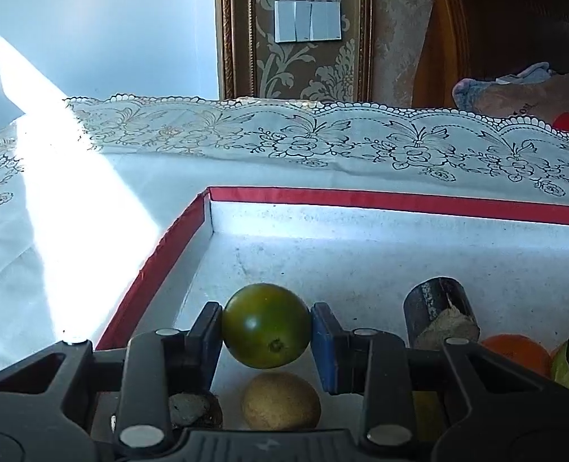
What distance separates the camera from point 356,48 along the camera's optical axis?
93.4cm

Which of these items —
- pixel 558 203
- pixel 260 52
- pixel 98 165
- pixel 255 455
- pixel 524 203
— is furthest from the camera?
pixel 260 52

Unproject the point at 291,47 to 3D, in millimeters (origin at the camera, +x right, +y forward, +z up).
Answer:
(17, 838, 388)

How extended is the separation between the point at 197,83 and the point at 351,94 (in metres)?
0.393

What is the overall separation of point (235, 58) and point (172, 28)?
0.137 m

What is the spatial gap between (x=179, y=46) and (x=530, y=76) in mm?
1198

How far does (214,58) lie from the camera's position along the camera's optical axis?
2.499ft

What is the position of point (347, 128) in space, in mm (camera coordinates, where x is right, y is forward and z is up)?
(73, 478, 118)

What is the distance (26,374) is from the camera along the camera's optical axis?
0.076 meters

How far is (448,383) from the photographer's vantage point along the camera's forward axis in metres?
0.084

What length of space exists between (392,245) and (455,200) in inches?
2.07

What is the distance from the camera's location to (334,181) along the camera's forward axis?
361mm

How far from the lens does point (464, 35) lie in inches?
39.88

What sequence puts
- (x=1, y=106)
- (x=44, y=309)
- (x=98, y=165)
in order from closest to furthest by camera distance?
(x=44, y=309), (x=98, y=165), (x=1, y=106)

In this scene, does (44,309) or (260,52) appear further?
(260,52)

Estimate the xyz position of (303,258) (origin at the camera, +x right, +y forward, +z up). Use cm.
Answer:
(1.2, 26.2, -1.7)

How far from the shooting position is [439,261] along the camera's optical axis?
25.7cm

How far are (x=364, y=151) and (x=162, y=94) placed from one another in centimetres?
51.3

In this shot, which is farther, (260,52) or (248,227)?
(260,52)

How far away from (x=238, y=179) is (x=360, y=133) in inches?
7.10

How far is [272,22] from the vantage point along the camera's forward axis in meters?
0.785

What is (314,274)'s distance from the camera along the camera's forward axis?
0.820 ft

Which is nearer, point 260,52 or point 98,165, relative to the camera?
point 98,165
